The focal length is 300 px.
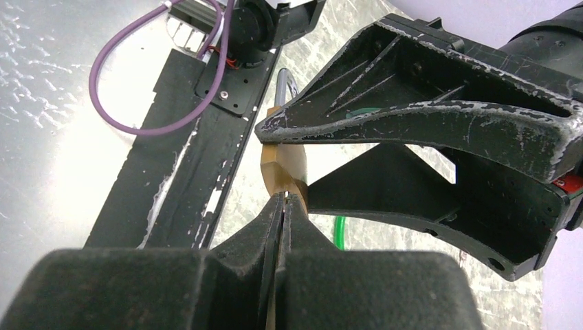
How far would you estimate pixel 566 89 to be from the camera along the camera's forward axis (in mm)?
94

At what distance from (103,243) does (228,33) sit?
0.907ft

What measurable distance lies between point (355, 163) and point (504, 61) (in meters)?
0.10

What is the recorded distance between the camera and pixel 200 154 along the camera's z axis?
1.250 ft

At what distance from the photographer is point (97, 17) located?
35.5 centimetres

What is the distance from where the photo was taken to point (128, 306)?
30 millimetres

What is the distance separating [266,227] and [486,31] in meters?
0.73

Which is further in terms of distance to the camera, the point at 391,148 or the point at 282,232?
the point at 391,148

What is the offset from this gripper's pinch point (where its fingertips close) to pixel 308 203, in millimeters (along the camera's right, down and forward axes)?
(13, 5, 32)

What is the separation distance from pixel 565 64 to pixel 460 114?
2.44 inches

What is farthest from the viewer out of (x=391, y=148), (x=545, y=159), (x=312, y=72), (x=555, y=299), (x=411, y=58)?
(x=555, y=299)

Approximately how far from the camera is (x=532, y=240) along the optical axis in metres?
0.13

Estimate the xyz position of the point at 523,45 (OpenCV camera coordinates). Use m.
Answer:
(0.098, -0.052, 0.128)

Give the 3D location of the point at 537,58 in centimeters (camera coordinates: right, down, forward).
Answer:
(9.8, -4.3, 12.0)

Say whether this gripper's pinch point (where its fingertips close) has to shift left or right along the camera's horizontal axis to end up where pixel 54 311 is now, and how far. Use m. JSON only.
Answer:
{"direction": "left", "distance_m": 0.019}

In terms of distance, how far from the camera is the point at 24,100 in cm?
31.2

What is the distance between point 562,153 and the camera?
7.9 centimetres

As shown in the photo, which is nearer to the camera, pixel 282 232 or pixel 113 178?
pixel 282 232

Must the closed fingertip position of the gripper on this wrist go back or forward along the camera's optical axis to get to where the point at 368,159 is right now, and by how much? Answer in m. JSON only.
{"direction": "forward", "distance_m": 0.039}

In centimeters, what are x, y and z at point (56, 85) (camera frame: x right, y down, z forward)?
(-26.6, -8.6, 32.6)

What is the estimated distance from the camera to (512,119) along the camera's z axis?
0.08 metres

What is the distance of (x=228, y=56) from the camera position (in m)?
0.40

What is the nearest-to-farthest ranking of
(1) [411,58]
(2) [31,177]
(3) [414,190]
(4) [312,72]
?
(1) [411,58] < (3) [414,190] < (2) [31,177] < (4) [312,72]

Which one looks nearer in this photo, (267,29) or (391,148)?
(391,148)

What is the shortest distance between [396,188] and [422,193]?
0.01m

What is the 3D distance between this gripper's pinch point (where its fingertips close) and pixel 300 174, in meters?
0.02

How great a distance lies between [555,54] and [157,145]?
363 millimetres
